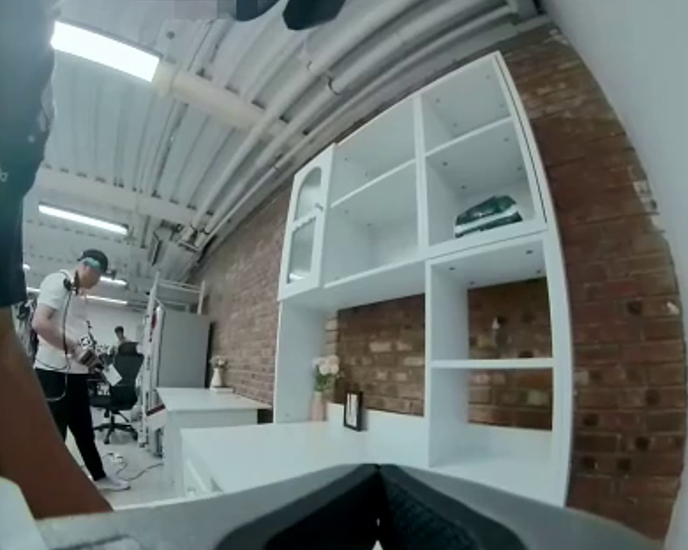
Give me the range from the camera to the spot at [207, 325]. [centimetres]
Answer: 295.1 cm
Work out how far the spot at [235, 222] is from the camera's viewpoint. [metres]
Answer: 3.289 m
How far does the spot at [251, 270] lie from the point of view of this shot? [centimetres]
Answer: 247.4 cm
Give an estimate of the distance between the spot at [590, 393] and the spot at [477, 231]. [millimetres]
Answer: 538 mm
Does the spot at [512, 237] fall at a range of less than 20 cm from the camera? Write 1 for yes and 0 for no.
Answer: 0
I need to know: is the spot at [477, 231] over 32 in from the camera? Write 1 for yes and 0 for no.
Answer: 0
